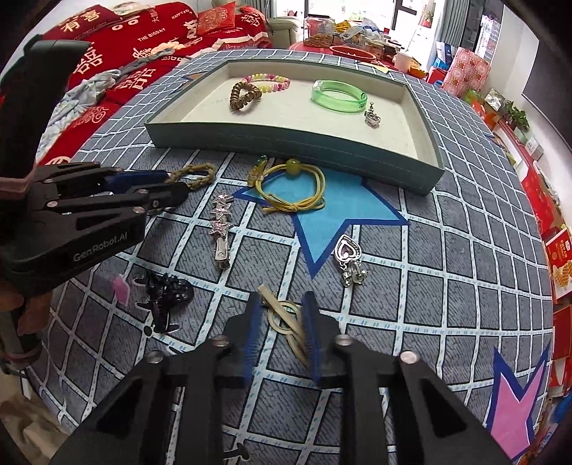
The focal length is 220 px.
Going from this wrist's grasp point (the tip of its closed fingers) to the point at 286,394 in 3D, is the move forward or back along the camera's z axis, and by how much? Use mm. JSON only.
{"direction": "back", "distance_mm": 26}

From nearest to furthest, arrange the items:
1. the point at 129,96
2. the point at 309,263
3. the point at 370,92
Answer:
the point at 309,263 < the point at 370,92 < the point at 129,96

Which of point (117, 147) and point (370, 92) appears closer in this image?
point (117, 147)

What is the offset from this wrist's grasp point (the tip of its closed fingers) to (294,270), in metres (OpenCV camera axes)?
(0.008, -0.020, 0.009)

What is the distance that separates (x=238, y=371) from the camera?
6.6 cm

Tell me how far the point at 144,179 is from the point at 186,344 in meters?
0.127

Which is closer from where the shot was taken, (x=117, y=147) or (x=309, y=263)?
(x=309, y=263)

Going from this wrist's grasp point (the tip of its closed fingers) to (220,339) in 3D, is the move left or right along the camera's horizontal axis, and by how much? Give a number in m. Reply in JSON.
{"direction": "left", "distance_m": 0.025}

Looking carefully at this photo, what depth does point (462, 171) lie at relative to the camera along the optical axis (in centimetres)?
18.6

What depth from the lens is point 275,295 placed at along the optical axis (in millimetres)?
131

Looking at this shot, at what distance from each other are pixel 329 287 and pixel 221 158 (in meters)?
0.146

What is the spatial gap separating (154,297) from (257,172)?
112 millimetres

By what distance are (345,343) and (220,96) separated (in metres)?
0.318

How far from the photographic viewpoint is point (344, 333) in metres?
0.119

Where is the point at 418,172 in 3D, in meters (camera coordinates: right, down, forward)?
(0.113, -0.059, 0.147)

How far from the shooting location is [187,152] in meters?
0.194

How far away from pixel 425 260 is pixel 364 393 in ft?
0.410

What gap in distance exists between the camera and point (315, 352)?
3.03 inches

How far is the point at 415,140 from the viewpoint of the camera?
198 millimetres

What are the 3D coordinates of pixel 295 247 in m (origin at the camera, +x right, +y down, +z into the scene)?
(0.010, 0.002, 0.145)

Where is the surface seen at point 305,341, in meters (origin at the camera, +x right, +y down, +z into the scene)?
(0.015, 0.056, 0.117)

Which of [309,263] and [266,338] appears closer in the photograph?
[266,338]

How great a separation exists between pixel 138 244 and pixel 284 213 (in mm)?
118

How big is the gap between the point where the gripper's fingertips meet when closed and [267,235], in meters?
0.048

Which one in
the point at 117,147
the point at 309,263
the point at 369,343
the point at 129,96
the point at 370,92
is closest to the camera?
the point at 369,343

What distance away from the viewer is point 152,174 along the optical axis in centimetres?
15.1

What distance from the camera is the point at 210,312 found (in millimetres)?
126
